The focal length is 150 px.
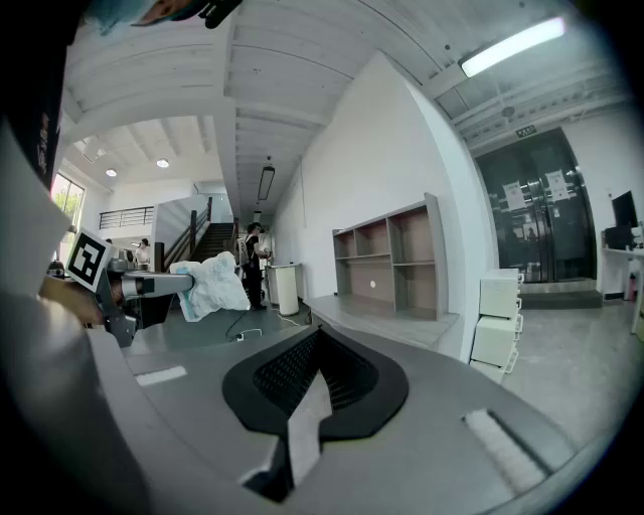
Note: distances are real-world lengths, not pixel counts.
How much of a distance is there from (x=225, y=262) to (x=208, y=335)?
1941 millimetres

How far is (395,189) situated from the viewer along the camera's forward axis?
87.7cm

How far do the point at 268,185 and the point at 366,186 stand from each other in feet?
7.063

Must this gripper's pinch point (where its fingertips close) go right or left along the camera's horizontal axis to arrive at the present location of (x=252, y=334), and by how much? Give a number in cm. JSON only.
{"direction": "left", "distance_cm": 78.0}

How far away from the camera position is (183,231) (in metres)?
3.155

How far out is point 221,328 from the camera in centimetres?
162.6

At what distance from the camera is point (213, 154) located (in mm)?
3450

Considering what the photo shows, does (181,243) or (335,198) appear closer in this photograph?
(335,198)

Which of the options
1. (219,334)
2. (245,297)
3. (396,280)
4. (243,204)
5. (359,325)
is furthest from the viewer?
(243,204)

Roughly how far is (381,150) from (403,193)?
387 mm

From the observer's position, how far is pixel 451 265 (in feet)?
2.016

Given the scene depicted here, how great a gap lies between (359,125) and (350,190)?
23.78 inches

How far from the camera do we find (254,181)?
2.930 metres

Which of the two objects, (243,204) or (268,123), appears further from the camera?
(243,204)

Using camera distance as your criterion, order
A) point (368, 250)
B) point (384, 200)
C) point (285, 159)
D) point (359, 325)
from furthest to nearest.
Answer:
point (285, 159) > point (368, 250) > point (384, 200) > point (359, 325)

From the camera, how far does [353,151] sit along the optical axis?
119.7cm

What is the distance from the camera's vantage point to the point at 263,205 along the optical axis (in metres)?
4.245

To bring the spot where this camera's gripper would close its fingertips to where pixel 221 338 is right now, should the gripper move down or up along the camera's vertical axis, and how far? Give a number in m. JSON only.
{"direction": "down", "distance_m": 0.903}

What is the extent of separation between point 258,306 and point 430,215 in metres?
2.632

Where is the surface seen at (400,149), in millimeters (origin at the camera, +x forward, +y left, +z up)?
(793, -493, 655)

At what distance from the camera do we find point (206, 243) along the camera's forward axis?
173.83 inches

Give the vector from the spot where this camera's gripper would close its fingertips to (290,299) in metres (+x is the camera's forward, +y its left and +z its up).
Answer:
(1.996, 0.465, -0.618)

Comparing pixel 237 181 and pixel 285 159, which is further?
pixel 237 181

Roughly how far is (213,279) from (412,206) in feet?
2.669

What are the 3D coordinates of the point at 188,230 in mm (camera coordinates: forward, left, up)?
(3391, 3737, 605)

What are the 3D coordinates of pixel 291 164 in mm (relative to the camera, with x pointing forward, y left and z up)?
(2570, 594, 1644)

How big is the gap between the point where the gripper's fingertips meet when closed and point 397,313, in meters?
0.809
